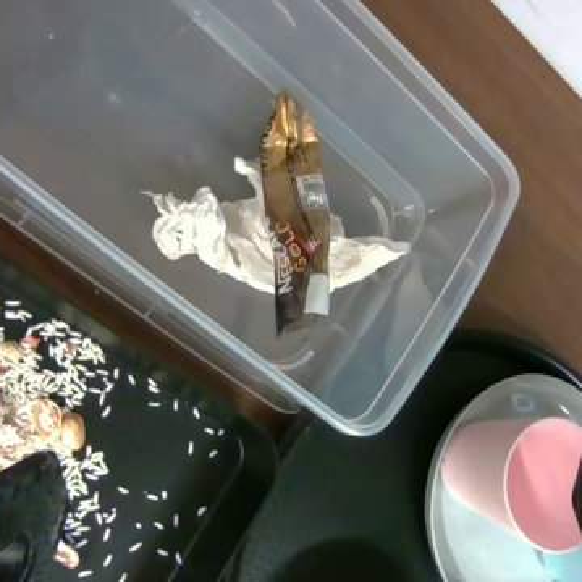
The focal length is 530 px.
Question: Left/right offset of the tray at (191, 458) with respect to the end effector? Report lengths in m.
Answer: Just about 0.079m to the left.

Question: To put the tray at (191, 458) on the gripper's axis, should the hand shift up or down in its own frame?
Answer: Go down.

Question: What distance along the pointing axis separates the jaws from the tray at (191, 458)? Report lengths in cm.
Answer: Close to 16.6cm.

